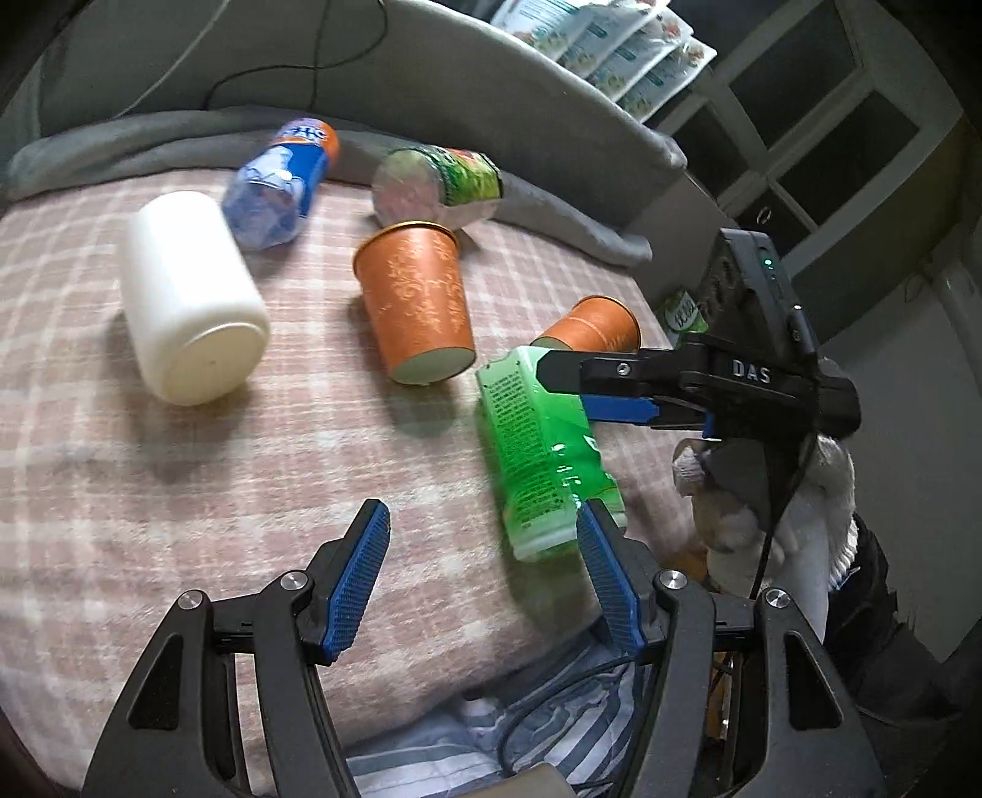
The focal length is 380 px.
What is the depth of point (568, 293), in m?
0.39
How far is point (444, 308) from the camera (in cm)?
19.8
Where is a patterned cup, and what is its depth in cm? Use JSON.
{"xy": [417, 306], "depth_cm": 19.4}
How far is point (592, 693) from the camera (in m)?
0.23
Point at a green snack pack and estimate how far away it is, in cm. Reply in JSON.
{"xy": [548, 450], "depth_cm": 18.9}
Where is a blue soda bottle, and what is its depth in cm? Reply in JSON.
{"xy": [283, 182], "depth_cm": 17.7}
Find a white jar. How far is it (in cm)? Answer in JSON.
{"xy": [186, 301], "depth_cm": 11.0}
